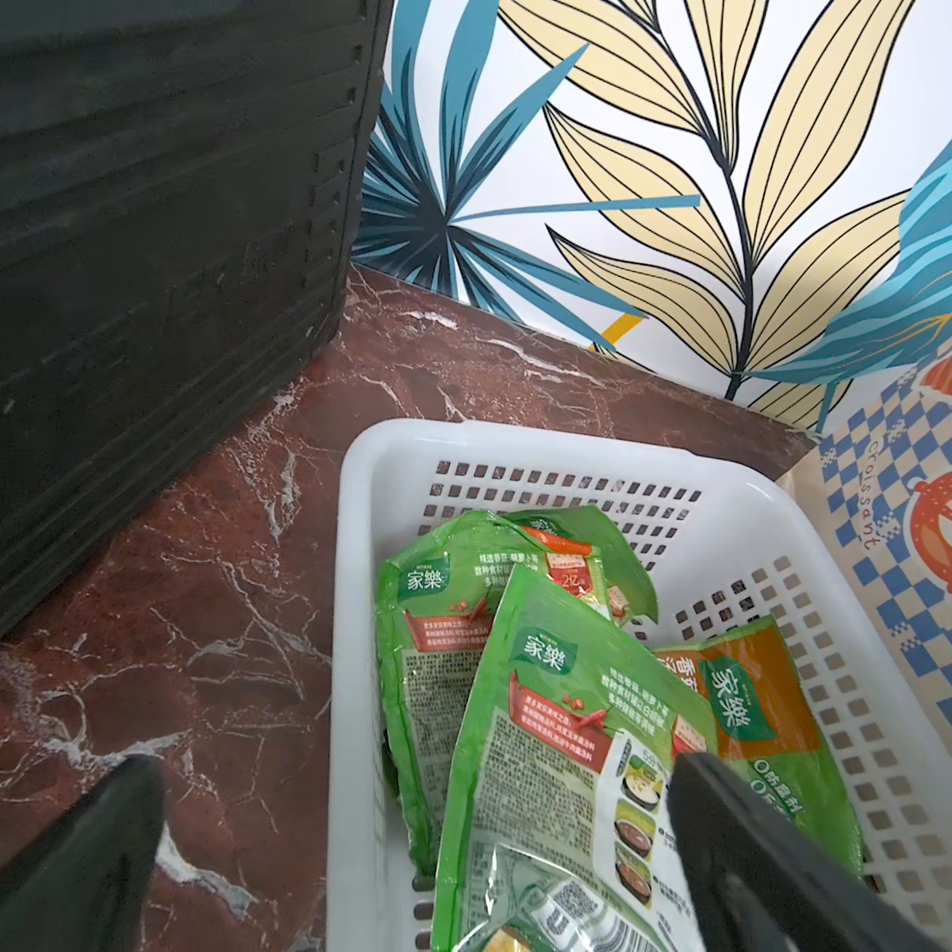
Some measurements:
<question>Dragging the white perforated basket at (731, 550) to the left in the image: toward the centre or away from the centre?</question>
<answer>Toward the centre</answer>
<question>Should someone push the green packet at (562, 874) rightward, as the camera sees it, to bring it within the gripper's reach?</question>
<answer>No</answer>
